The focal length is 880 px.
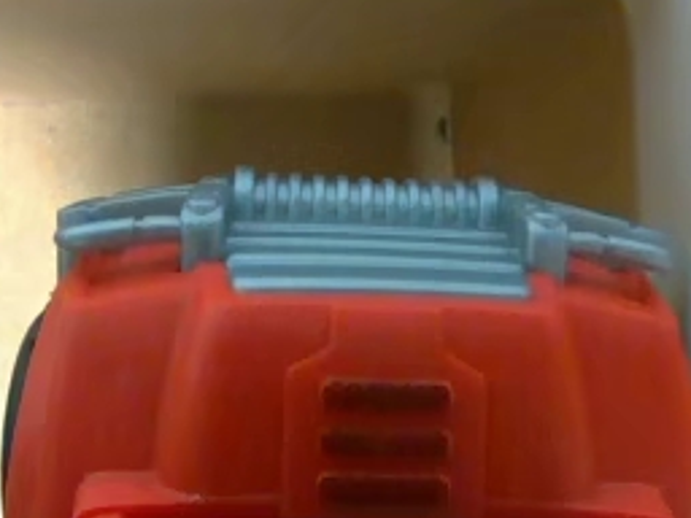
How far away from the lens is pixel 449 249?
0.261 feet

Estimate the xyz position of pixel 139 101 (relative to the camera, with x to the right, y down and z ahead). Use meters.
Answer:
(-0.042, -0.032, 0.179)

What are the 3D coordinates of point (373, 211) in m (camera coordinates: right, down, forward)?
(0.003, -0.004, 0.083)

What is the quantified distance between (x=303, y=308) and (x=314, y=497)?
0.051 ft

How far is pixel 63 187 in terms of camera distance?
0.18 m

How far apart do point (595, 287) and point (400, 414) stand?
0.02 m

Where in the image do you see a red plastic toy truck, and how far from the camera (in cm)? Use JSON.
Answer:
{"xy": [363, 446], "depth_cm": 7.1}

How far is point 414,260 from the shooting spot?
0.256 feet

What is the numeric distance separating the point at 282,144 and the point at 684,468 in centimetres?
12.3

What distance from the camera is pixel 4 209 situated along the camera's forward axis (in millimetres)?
178

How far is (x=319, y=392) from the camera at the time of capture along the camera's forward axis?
0.07 meters

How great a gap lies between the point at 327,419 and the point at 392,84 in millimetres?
117

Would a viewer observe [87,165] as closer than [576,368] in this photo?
No

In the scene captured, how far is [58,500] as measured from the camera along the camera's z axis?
0.07 m

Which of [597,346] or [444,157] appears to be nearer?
[597,346]

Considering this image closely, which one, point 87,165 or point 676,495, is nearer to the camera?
point 676,495

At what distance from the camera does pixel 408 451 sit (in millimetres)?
72

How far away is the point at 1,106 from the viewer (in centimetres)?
17.8
